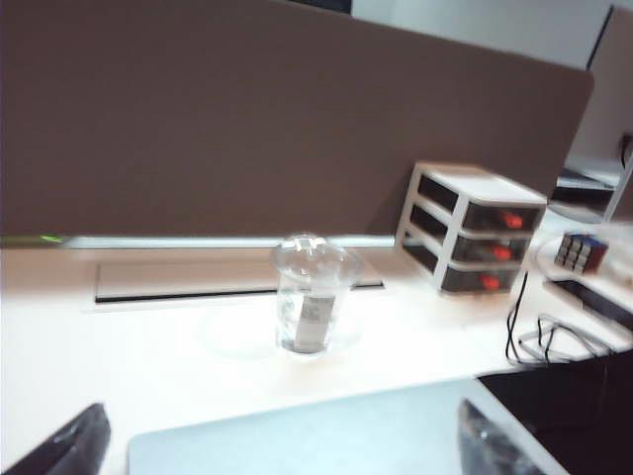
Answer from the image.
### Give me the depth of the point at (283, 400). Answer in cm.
It's about 41.2 centimetres away.

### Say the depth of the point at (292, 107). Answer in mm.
The depth is 608 millimetres.

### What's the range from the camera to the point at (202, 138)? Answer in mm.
Roughly 585 millimetres.

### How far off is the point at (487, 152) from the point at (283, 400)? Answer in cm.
About 55.7 centimetres apart.

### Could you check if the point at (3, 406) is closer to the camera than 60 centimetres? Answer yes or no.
yes

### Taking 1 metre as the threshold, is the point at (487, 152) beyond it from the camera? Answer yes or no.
no

